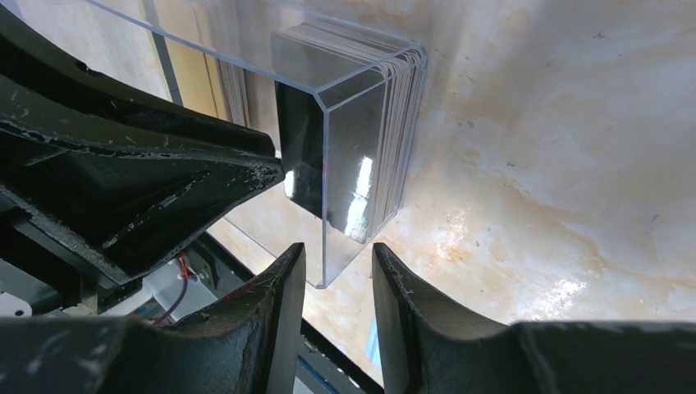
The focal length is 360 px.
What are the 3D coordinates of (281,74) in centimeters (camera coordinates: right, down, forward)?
(-2.3, -4.2, 11.9)

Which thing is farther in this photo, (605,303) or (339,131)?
(605,303)

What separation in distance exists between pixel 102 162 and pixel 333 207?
8.2cm

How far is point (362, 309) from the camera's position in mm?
275

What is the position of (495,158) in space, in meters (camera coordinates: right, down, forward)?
(0.059, -0.016, 0.142)

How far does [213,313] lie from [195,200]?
87 mm

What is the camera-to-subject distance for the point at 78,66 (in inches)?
5.09

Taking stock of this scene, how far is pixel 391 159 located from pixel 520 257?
74 mm

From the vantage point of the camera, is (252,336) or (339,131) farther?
(339,131)

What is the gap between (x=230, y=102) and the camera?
0.192m

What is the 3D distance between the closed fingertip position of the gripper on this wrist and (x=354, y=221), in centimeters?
1.3

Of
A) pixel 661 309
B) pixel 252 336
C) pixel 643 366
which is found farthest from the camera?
pixel 661 309

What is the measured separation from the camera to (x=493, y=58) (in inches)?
4.84

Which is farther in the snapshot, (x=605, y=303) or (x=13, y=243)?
(x=605, y=303)

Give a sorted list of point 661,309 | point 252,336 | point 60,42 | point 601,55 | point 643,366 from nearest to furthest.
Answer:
point 643,366, point 252,336, point 601,55, point 661,309, point 60,42

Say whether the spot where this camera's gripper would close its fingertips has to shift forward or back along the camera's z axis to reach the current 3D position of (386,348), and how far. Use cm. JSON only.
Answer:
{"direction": "back", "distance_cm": 4.9}

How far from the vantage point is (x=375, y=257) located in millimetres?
129

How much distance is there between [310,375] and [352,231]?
0.344 metres

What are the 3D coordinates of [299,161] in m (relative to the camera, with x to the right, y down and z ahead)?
(-0.021, -0.017, 0.155)

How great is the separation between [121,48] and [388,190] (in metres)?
0.292

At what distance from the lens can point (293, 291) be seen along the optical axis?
0.106m

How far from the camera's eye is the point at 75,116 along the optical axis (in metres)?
0.109

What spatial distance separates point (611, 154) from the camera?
0.378 ft

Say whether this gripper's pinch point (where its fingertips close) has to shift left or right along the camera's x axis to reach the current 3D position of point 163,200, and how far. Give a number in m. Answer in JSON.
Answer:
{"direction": "left", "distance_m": 0.069}

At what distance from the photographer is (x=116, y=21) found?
0.289 m

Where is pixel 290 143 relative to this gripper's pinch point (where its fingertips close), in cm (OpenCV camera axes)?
(-2.1, -4.5, 0.3)
